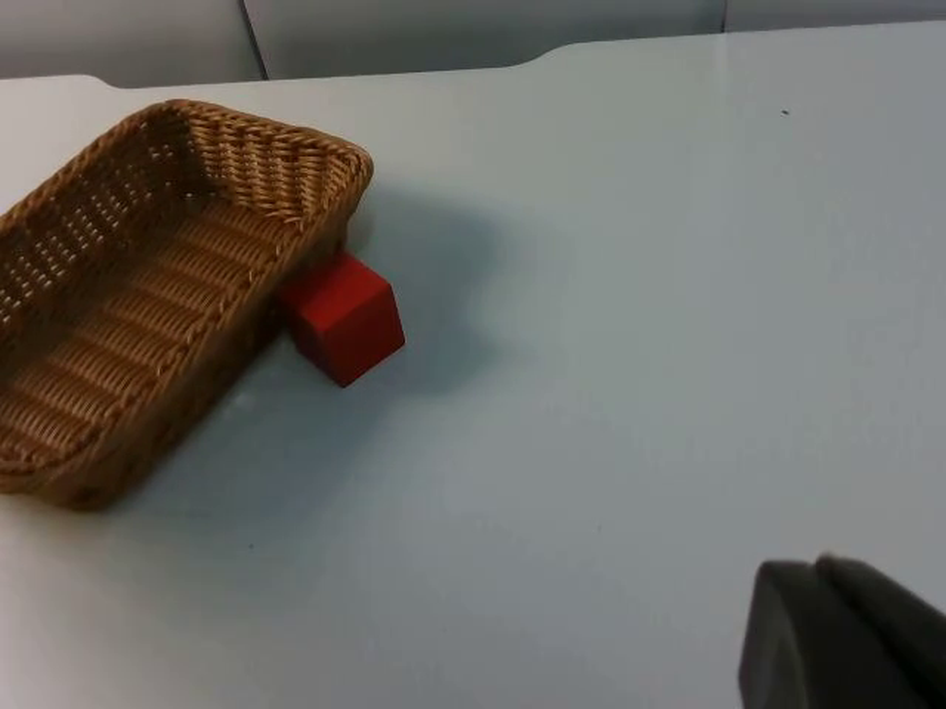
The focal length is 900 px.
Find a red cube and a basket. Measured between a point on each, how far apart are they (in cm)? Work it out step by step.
Red cube: pixel (340, 303), depth ≈ 49.5 cm
Basket: pixel (145, 257), depth ≈ 61.0 cm
Gap across the image ≈ 15.3 cm
Depth gap = 61.0 - 49.5 = 11.5 cm
Distance = √(gap across the image² + depth gap²) = √(15.3² + 11.5²) = 19.1 cm
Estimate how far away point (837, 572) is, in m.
0.11
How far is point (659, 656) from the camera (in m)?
0.39
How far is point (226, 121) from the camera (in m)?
0.61
